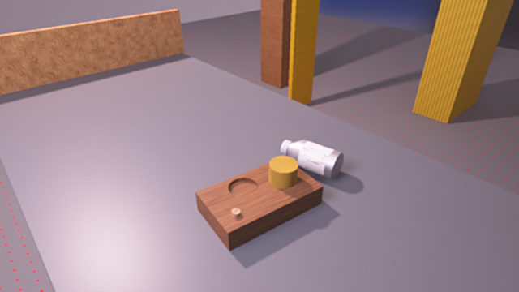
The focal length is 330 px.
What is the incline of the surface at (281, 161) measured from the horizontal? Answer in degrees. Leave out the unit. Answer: 0
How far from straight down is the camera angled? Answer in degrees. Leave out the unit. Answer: 58
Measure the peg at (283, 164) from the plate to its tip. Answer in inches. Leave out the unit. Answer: 1.3
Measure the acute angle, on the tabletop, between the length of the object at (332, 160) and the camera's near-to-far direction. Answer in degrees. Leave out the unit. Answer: 54
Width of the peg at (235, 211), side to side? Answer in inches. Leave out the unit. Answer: 0.5
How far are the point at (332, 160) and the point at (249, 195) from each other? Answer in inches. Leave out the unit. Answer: 6.6
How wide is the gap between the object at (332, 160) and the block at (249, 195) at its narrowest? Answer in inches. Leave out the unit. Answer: 0.8
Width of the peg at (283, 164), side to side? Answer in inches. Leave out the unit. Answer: 1.9
